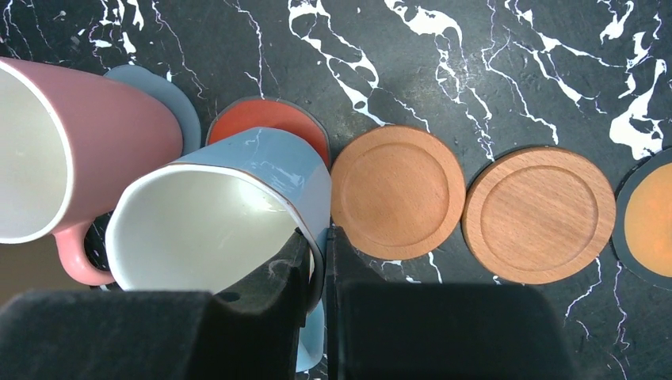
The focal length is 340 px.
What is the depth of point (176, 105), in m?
0.238
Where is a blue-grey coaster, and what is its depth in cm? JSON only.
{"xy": [170, 90], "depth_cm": 23.6}
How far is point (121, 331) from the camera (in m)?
0.031
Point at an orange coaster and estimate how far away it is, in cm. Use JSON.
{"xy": [654, 218], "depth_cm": 21.1}
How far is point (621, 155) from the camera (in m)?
0.207
